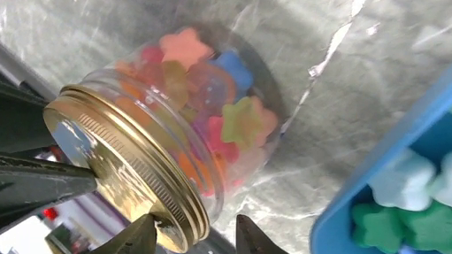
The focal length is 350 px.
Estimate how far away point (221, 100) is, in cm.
13.7
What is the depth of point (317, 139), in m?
0.15
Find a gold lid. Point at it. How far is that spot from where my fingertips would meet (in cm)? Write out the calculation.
Where the fingertips would meet: at (194, 223), depth ≈ 14.9 cm
Gold lid: at (141, 180), depth ≈ 12.1 cm
Forward = object depth - fingertip depth = 12.1 - 14.9 = -2.8 cm
Right of the fingertips ≈ -1.7 cm
Down from the fingertips ≈ -1.9 cm
Straight-line distance = √(forward² + right² + down²) = √((-2.8)² + (-1.7)² + (-1.9)²) = 3.8 cm
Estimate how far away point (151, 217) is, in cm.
14.1
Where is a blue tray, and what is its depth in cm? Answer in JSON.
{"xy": [428, 119], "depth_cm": 7.2}
